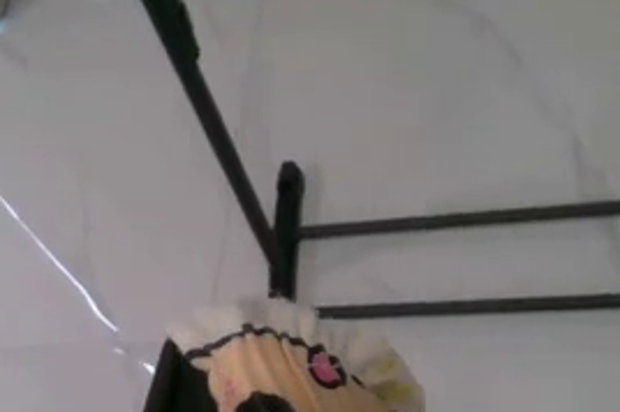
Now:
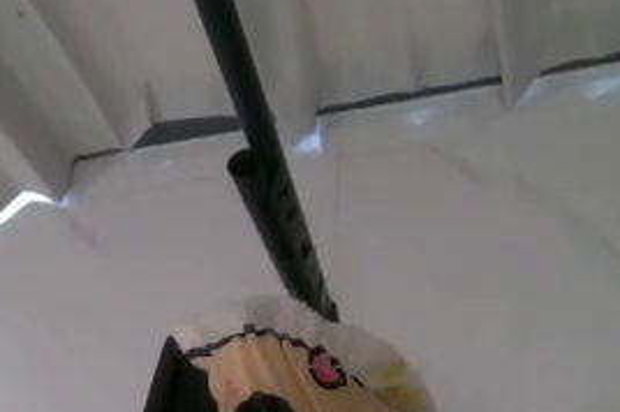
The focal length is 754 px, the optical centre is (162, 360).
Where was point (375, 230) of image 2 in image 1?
[292, 42]
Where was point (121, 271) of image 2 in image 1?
[49, 90]
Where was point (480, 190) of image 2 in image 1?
[393, 2]
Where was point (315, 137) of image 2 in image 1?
out of view
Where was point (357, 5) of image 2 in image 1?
out of view
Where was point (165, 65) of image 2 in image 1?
out of view
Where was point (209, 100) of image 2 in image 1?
out of view
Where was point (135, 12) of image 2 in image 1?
out of view
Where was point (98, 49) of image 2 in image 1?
out of view
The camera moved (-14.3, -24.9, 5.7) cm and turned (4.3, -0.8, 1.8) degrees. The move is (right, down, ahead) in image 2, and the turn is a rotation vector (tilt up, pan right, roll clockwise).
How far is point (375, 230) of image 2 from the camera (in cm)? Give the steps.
Same point in image 1: (292, 42)
Lens distortion: small
With the camera's turn undone = (292, 42) rotated by (-4.3, 0.8, -1.8) degrees = (290, 102)
Disparity in y = 102 − 230 = -128 px
Pixels from centre = 102 − 360 = -258 px
Depth = (focal length × move down − pixels from centre × move ahead) / disparity = (754 × (-24.9) − (-258) × 5.7) / (-128) = (-18774.6 − (-1470.6)) / (-128) = -17304 / (-128) = 135.2 cm
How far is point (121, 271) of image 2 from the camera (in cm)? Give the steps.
Same point in image 1: (49, 90)
Lens distortion: small
With the camera's turn undone = (49, 90) rotated by (-4.3, 0.8, -1.8) degrees = (55, 156)
Disparity in y = 156 − 271 = -115 px
Pixels from centre = 156 − 360 = -204 px
Depth = (focal length × move down − pixels from centre × move ahead) / disparity = (754 × (-24.9) − (-204) × 5.7) / (-115) = (-18774.6 − (-1162.8)) / (-115) = -17611.8 / (-115) = 153.1 cm
